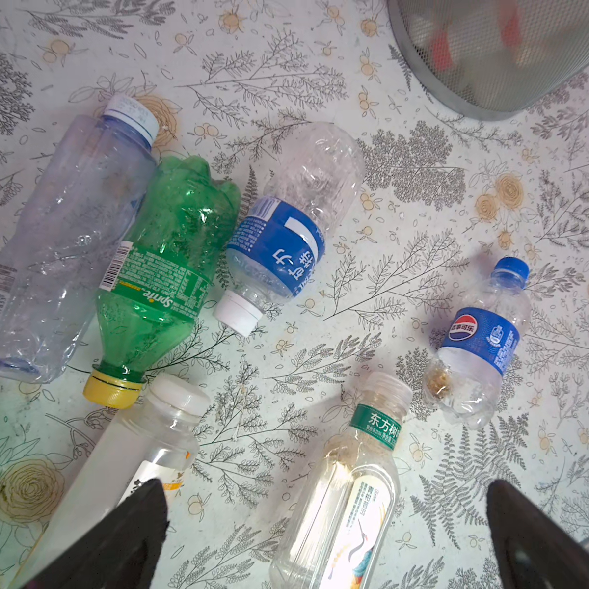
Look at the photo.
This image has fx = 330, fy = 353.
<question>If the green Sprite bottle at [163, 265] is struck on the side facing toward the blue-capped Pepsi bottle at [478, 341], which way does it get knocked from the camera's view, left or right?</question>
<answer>left</answer>
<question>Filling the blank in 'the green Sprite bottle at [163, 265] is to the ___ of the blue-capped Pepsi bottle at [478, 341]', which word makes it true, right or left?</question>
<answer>left</answer>
